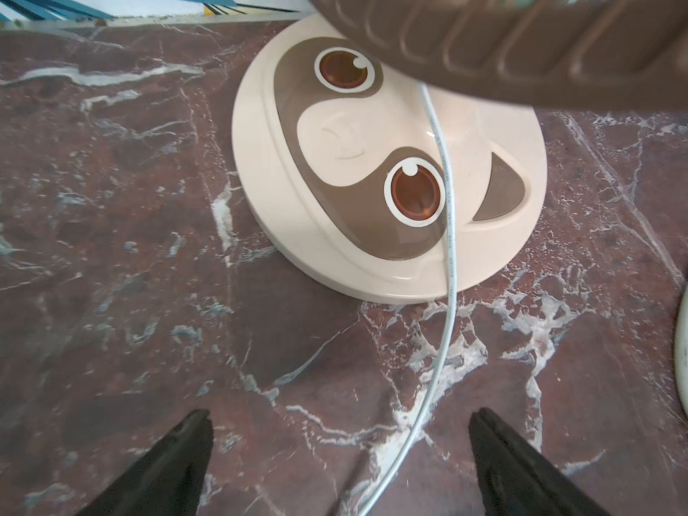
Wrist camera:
- The spot at pixel (x=222, y=227): more than 3 inches from the lens or not? Yes or no?
- Yes
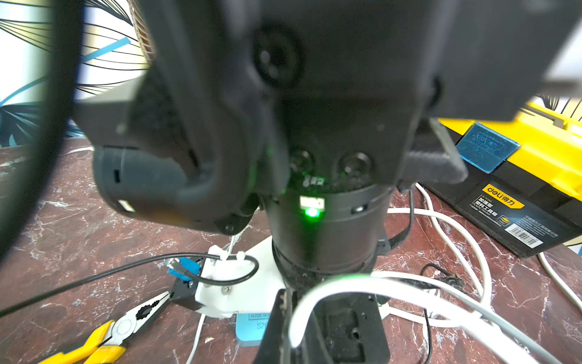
- The spot at pixel (x=449, y=271): more than 20 inches from the lens or not? Yes or no?
- No
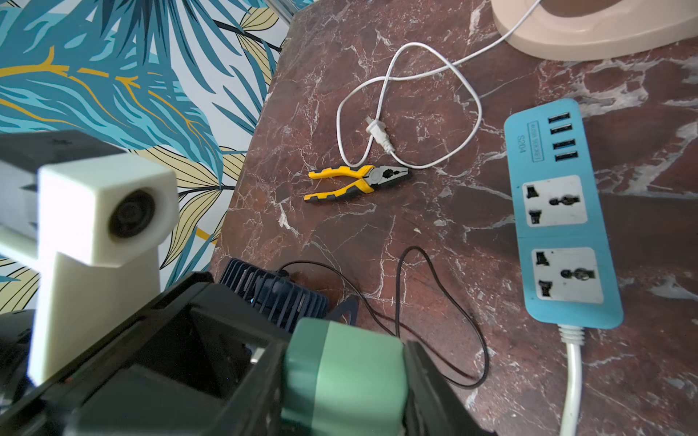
- The spot at pixel (x=59, y=43): more than 10 inches from the lens or not? Yes or no?
- Yes
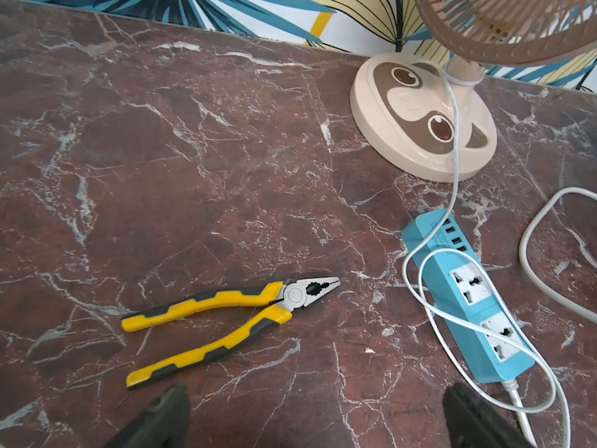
- The spot at pixel (x=98, y=124): more than 20 inches from the lens or not? Yes or no?
- No
